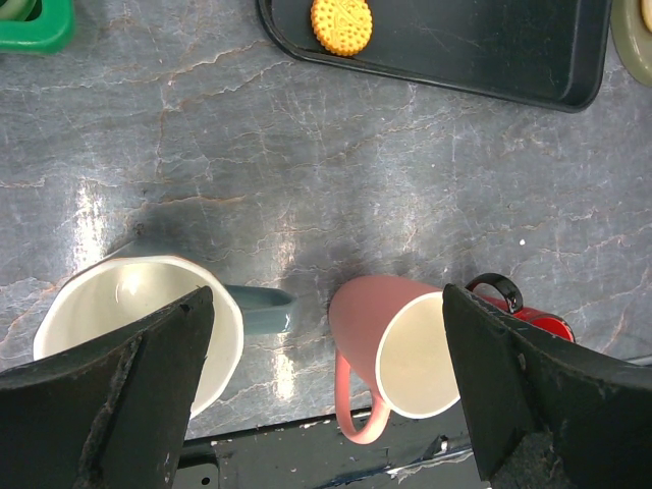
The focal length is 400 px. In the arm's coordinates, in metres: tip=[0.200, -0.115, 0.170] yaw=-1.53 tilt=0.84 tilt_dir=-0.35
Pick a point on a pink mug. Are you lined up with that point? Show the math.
Pink mug: at (385, 320)
Going straight down, the gripper lands at: (243, 251)
Error right in the picture ≈ 0.066 m
Error up in the picture ≈ -0.034 m
Picture right, in the arm's axes = (cos(yaw), sin(yaw)) = (cos(-1.53), sin(-1.53)) = (0.041, -0.999)
Picture up, in the arm's axes = (-sin(yaw), cos(yaw)) = (0.999, 0.041)
Move = error right × picture right + error up × picture up = 0.066 × (0.041, -0.999) + (-0.034) × (0.999, 0.041) = (-0.031, -0.067) m
Goal = tip + move = (0.200, -0.115) + (-0.031, -0.067) = (0.169, -0.182) m
Length of the move = √((-0.031)² + (-0.067)²) = 0.074 m
Lined up (within 0.02 m)? 0.074 ≥ 0.02, so no
